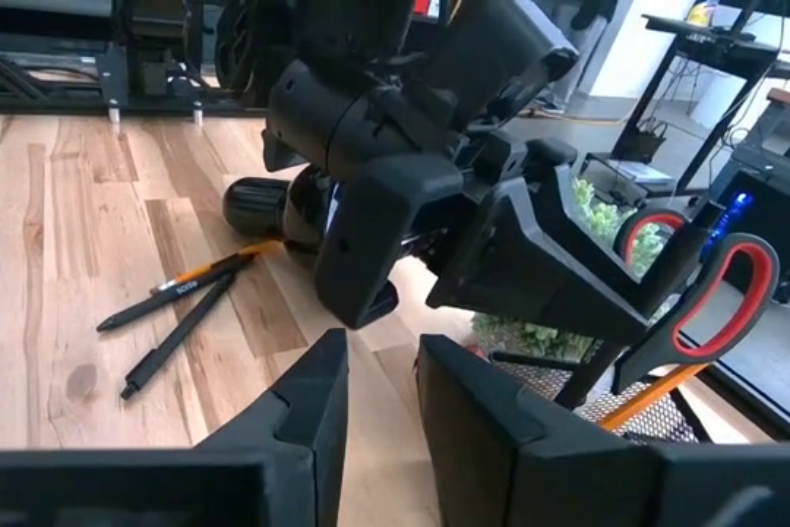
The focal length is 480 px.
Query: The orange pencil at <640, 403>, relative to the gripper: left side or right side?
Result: right
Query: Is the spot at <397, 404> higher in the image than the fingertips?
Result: no
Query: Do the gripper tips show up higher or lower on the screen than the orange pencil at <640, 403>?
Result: higher
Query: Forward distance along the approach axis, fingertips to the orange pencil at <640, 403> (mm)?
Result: approx. 101 mm
